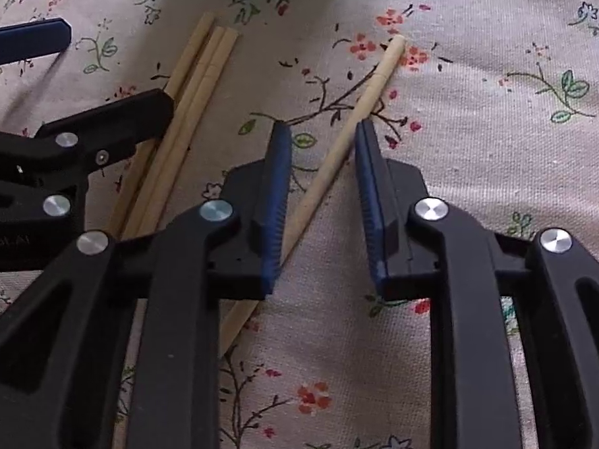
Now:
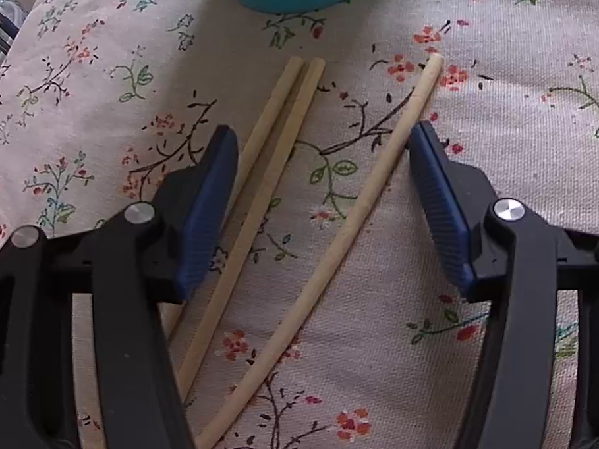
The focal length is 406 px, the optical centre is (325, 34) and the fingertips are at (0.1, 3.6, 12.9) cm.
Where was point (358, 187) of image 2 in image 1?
[317, 160]
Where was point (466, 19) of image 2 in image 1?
[428, 4]
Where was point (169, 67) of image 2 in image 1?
[134, 40]
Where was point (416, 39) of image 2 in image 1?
[379, 21]
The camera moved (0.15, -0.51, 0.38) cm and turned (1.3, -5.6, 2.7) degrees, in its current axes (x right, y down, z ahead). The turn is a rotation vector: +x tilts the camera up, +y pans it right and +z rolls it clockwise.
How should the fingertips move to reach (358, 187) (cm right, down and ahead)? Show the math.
Match in image 1: (317, 160)
Lens distortion: too large to triangulate
Depth by eye ~ 12.2 cm
Right of the camera ~ 1.0 cm
Down from the camera ~ 4.9 cm
Offset = (right, down, depth) - fingertips = (1.0, 4.9, 12.2) - (0.1, 3.6, 12.9) = (0.9, 1.3, -0.7) cm
Is that point where the fingertips would close? yes
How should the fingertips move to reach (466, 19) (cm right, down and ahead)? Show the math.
Match in image 1: (428, 4)
Lens distortion: too large to triangulate
Depth by eye ~ 14.6 cm
Right of the camera ~ 5.3 cm
Down from the camera ~ -0.6 cm
Offset = (right, down, depth) - fingertips = (5.3, -0.6, 14.6) - (0.1, 3.6, 12.9) = (5.2, -4.2, 1.7) cm
Is that point where the fingertips would close? no
